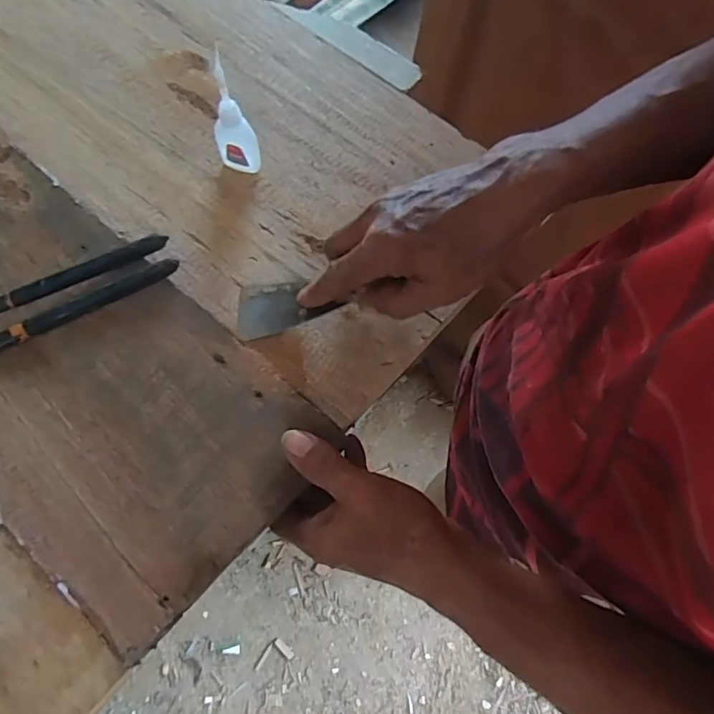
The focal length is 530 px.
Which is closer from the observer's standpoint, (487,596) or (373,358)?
(487,596)

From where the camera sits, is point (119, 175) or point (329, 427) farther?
point (119, 175)

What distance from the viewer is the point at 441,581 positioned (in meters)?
0.307

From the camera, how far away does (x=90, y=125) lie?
46.4 cm

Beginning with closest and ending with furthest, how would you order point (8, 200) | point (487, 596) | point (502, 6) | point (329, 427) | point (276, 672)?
1. point (487, 596)
2. point (329, 427)
3. point (8, 200)
4. point (502, 6)
5. point (276, 672)

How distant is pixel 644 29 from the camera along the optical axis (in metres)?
0.730

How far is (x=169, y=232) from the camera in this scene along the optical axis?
0.427 meters

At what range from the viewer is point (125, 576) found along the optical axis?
33.0 centimetres

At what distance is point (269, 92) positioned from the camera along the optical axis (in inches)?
19.19

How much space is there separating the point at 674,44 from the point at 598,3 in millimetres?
122

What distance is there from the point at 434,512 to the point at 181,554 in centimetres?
16.2

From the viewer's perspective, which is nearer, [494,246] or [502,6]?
[494,246]

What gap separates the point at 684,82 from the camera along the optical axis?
1.013 ft

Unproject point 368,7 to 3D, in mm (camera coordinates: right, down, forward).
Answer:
(33, -1036, 1560)

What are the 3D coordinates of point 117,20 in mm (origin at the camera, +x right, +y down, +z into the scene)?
(-235, -329, 515)

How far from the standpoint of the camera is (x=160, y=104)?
18.73 inches

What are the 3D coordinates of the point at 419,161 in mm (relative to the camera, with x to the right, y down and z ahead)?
(55, -172, 463)

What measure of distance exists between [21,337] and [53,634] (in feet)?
0.661

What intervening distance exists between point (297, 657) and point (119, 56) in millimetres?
1118

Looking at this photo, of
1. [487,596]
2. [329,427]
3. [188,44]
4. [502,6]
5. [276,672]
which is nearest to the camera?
[487,596]

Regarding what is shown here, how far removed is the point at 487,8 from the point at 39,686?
39.73 inches

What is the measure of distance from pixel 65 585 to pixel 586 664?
1.020 ft

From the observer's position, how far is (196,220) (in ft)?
1.419
